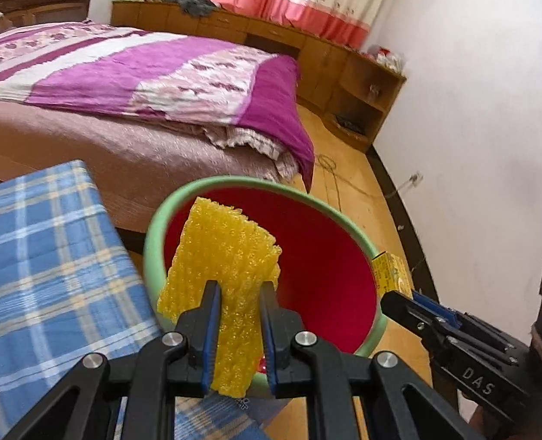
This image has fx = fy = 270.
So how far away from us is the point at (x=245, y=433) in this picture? 14.9cm
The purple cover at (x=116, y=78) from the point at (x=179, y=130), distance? 29.9cm
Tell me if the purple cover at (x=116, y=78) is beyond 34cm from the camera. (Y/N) Y
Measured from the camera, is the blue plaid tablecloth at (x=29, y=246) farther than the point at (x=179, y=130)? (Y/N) N
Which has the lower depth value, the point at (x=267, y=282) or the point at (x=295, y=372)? the point at (x=295, y=372)
